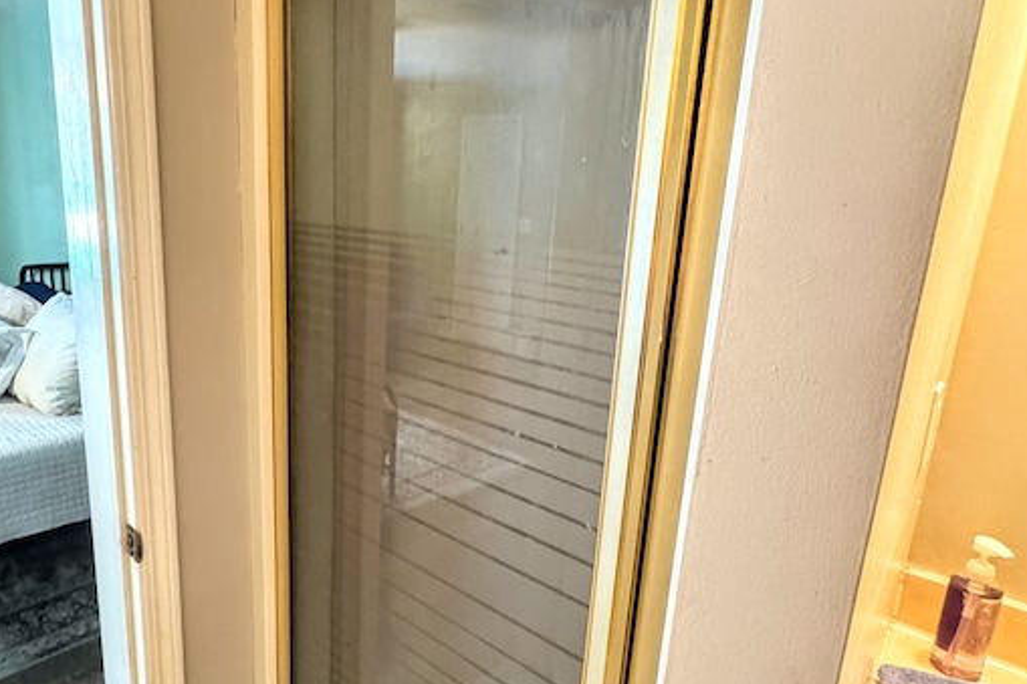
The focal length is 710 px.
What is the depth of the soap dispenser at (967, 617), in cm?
97.7
